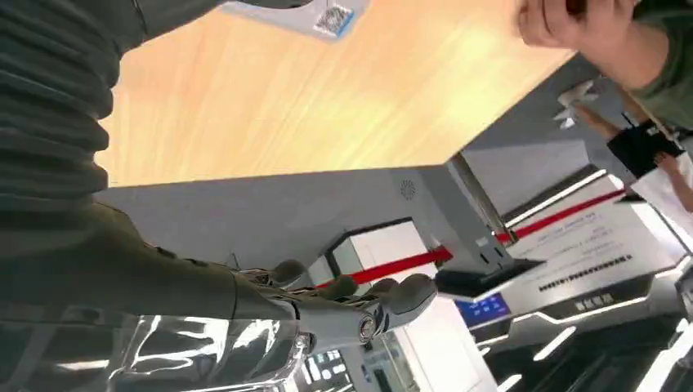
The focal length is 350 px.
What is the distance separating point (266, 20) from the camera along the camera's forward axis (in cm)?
22.8

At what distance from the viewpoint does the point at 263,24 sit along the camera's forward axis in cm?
26.1

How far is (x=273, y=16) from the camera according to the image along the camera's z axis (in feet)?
0.74
